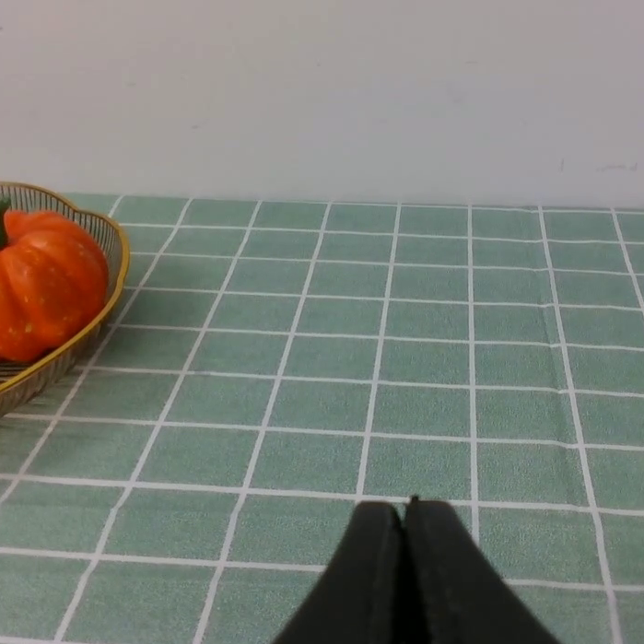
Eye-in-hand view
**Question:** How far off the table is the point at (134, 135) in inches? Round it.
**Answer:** 2 inches

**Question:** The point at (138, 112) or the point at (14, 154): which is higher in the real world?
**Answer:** the point at (138, 112)

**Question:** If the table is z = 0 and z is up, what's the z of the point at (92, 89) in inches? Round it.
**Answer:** 3 inches

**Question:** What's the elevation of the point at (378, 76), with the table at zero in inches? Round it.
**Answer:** 4 inches

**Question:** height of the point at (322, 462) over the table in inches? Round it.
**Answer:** 0 inches

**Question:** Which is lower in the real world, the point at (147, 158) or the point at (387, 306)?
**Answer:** the point at (387, 306)

